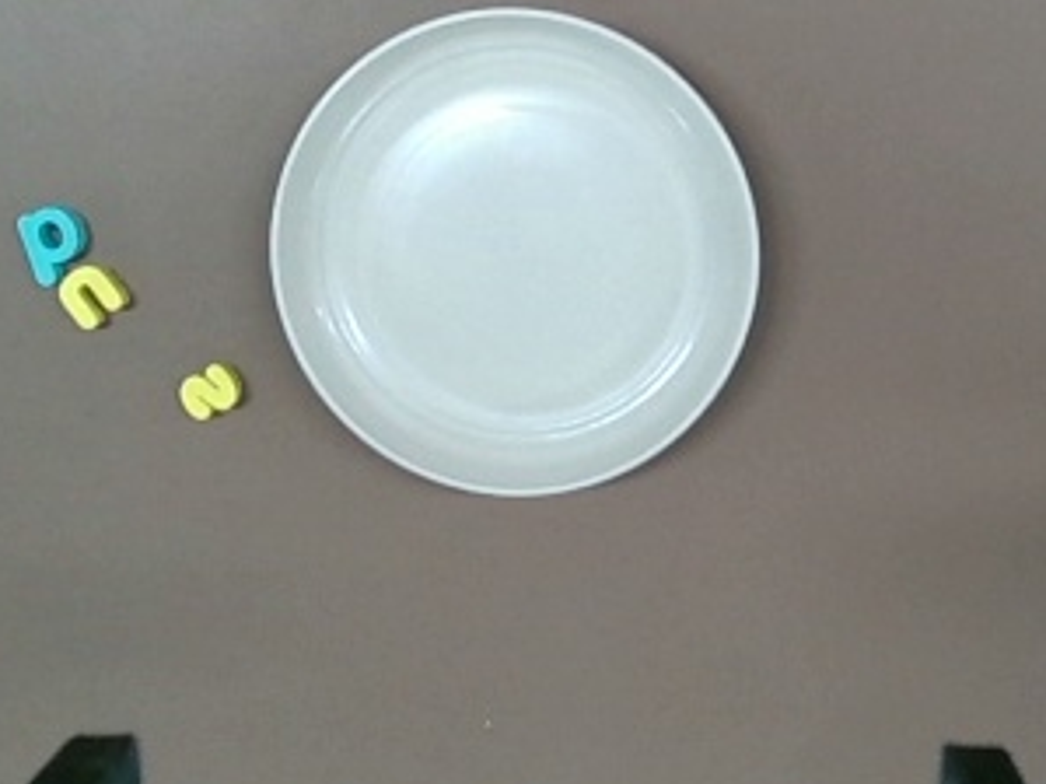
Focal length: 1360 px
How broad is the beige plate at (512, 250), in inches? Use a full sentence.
The true width of the beige plate at (512, 250) is 7.9 in.
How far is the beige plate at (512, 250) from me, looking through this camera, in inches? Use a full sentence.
From the viewpoint of this photo, the beige plate at (512, 250) is 22.3 in away.
